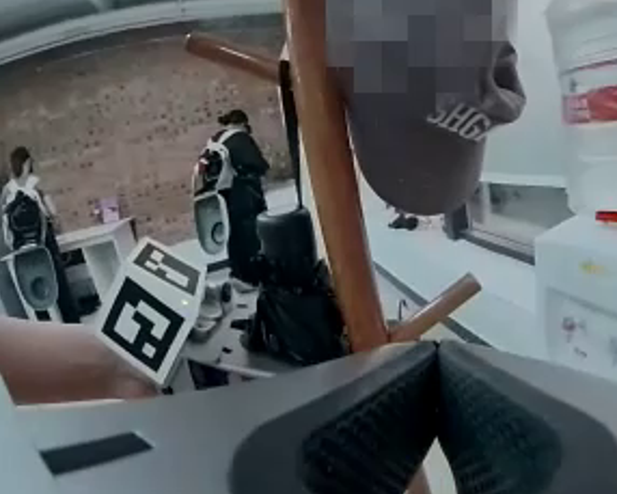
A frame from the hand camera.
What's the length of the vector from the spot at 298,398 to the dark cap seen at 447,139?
Somewhere around 0.18 m.
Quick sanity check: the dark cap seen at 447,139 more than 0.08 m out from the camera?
yes
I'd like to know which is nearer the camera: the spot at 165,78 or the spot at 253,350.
That would be the spot at 253,350.
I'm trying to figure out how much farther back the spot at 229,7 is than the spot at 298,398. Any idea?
About 2.70 m.
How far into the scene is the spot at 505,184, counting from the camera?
The camera is 1.43 m from the spot at 505,184.
